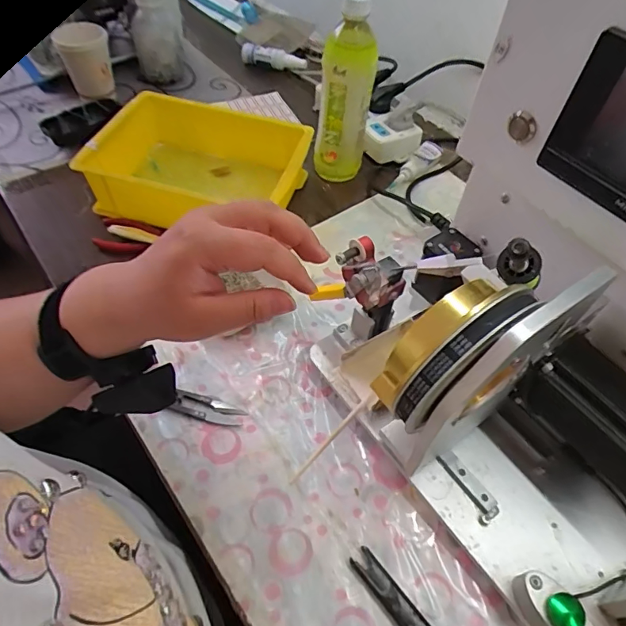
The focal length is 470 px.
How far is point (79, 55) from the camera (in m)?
0.668
